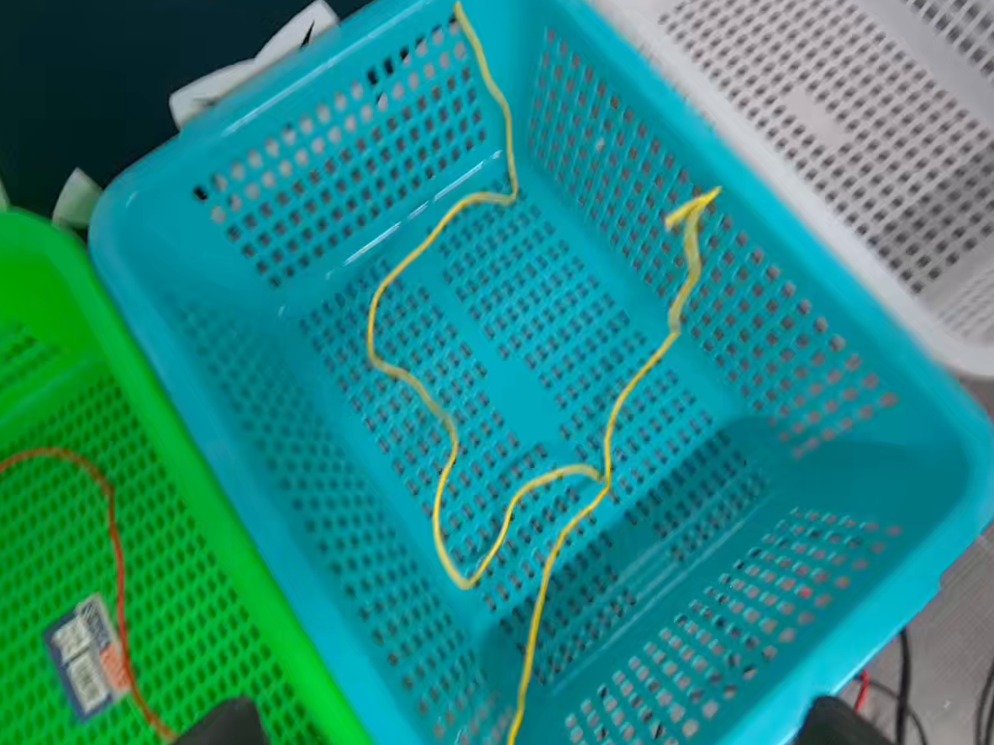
(1) If we moved the blue basket located at (x=807, y=460) instead of the camera, which way sideways would it need to go to be horizontally centred in the photo?
Solution: Left
(2) the spot where the blue basket located at (x=807, y=460) is: what camera-relative move (left/right, up/down, forward/back) gets the small label sticker located at (x=85, y=646) there?
Solution: Right by 38.9 centimeters, up by 9.4 centimeters, back by 0.1 centimeters
